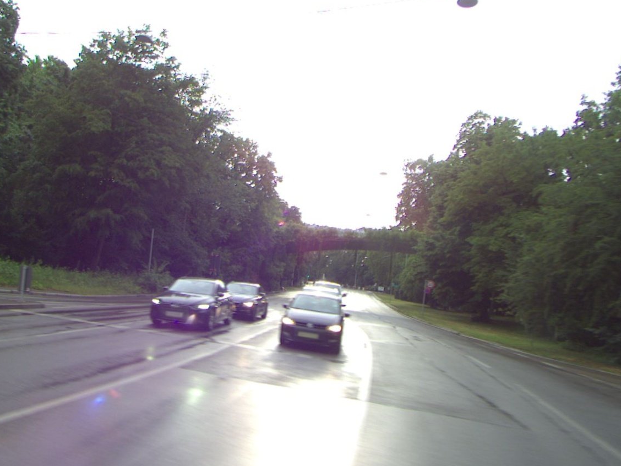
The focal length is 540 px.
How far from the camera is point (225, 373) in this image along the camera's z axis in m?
9.01

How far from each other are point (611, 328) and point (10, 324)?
24.0 meters

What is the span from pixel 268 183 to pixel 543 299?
4099 centimetres

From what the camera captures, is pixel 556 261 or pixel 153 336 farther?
pixel 556 261

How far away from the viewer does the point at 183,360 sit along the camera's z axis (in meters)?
9.73

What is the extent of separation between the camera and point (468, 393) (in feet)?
35.9

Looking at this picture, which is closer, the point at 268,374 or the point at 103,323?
the point at 268,374

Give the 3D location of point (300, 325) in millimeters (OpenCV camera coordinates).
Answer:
(-281, 2264, 13849)

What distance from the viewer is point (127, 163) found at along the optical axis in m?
34.0

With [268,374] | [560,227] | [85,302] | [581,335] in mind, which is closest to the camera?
[268,374]

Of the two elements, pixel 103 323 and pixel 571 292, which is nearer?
pixel 103 323

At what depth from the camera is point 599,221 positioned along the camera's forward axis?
23.4 meters

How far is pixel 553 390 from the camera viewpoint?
43.7 feet

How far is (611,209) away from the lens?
22.9 m

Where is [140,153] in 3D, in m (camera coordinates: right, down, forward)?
(-12.00, -5.37, 37.32)

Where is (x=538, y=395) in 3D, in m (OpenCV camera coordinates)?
(4.60, 3.24, 11.79)

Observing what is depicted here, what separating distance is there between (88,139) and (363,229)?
39.2m

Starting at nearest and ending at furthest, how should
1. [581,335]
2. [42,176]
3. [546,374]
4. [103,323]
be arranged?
[103,323] < [546,374] < [581,335] < [42,176]

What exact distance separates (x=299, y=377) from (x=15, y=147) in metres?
34.6

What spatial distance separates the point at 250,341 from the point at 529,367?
376 inches

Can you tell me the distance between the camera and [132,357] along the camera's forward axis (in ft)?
30.3

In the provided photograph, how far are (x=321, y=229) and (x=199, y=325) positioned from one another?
55.4 metres

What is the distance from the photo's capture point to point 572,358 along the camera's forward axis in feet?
82.9
